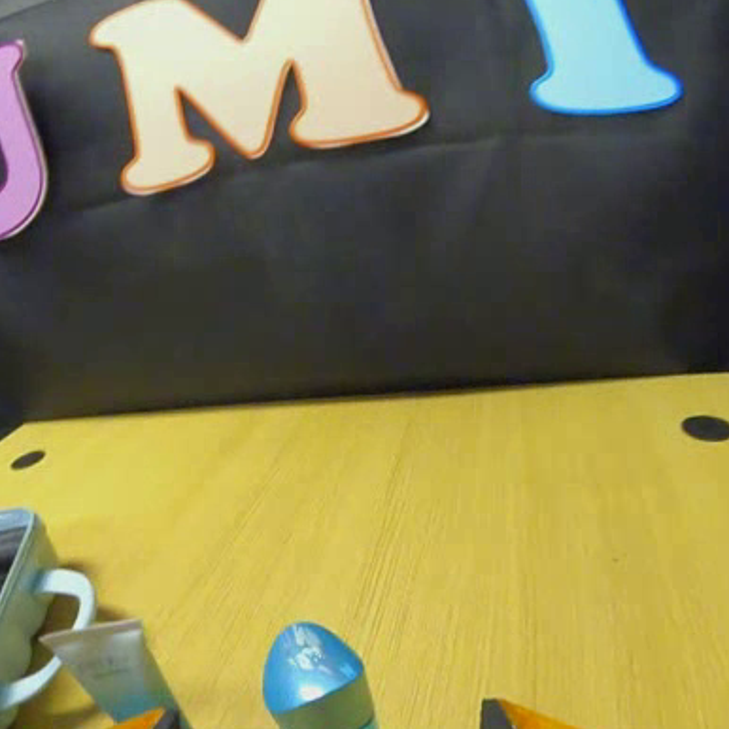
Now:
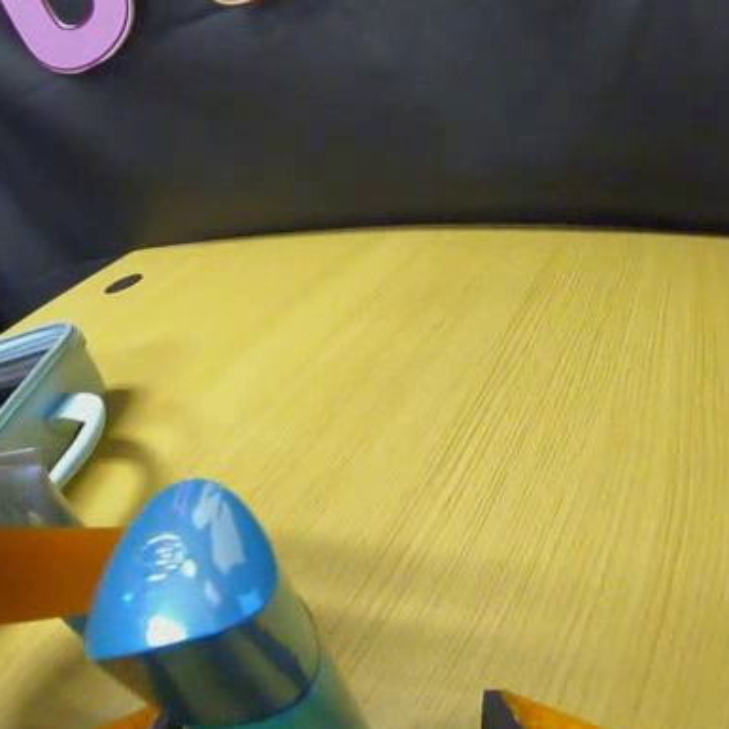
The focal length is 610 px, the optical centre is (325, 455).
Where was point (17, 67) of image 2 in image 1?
out of view
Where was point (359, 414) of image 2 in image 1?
[293, 566]
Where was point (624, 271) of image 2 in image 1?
[472, 424]
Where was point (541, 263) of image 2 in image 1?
[404, 425]
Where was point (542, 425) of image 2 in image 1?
[436, 558]
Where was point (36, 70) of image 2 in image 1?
out of view
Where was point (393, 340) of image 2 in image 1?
[301, 504]
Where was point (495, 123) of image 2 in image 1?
[357, 306]
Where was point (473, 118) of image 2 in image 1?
[338, 302]
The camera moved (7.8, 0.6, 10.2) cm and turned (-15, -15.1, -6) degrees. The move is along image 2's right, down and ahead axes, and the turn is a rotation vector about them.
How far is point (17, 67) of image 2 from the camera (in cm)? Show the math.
Same point in image 1: out of view, so can't triangulate
Estimated depth ≈ 67.4 cm
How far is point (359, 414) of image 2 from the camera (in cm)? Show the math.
Same point in image 1: (293, 566)
Lens distortion: too large to triangulate
Estimated depth ≈ 38.3 cm
